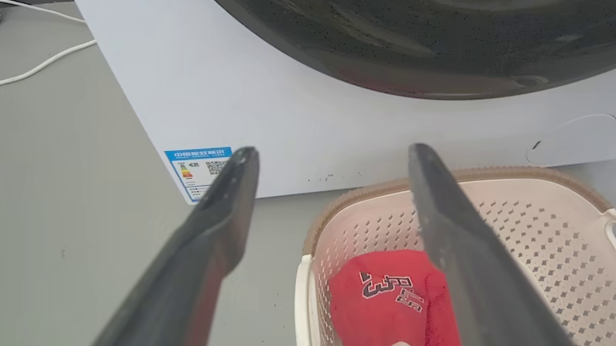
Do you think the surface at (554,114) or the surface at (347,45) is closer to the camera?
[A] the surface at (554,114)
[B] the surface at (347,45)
B
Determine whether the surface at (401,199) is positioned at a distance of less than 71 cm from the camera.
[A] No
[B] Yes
B
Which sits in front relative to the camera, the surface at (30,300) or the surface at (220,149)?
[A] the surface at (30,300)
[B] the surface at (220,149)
B
